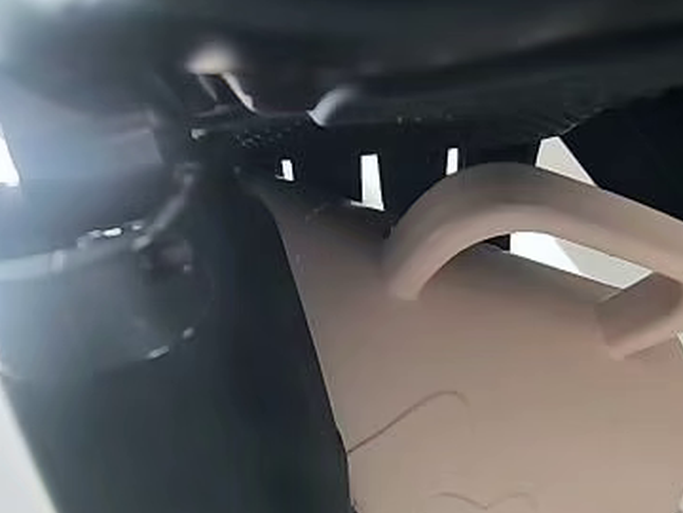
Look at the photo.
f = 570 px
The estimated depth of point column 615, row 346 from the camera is 0.110 m.
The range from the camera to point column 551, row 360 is 0.105 m.
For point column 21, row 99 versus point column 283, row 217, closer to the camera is point column 21, row 99.
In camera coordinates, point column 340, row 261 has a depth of 0.096 m.
